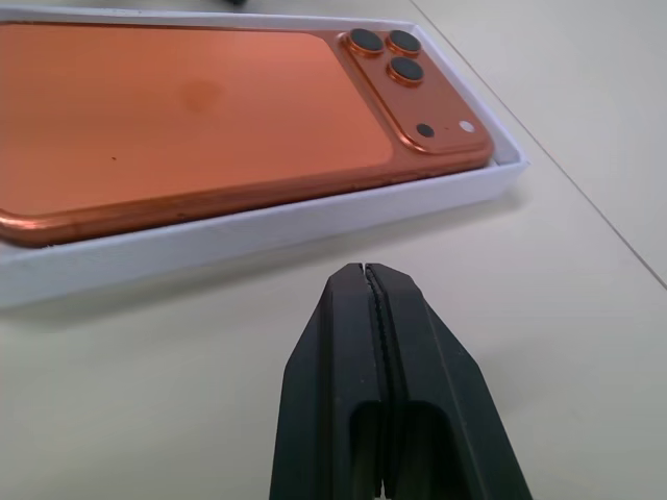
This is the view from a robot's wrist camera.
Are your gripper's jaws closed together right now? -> Yes, they're closed.
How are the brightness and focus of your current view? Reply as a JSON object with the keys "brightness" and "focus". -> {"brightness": "bright", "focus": "slightly soft"}
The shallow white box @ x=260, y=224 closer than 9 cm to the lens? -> No
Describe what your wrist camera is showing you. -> An orange smartphone lies face down in a shallow white box, with its raised camera section towards the right end. The box sits on a pale surface crossed by a thin dark line on the right. My dark gripper jaws point up from the bottom of the view, just short of the box.
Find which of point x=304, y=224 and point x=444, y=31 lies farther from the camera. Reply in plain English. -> That would be point x=444, y=31.
